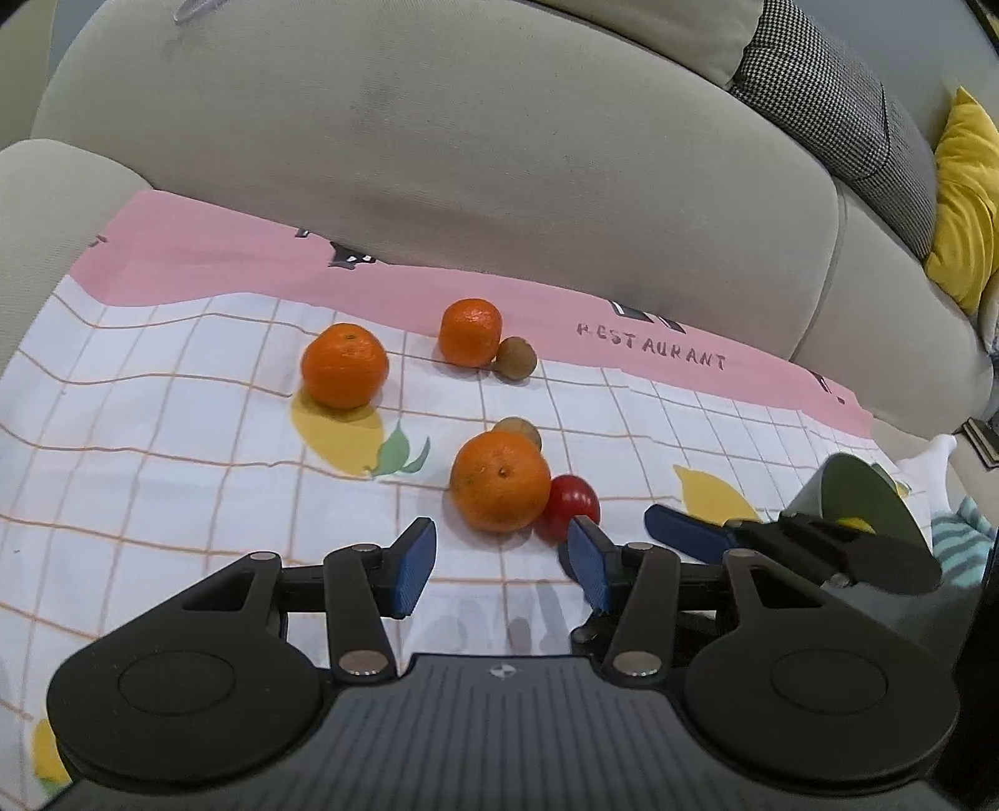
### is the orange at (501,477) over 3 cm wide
Yes.

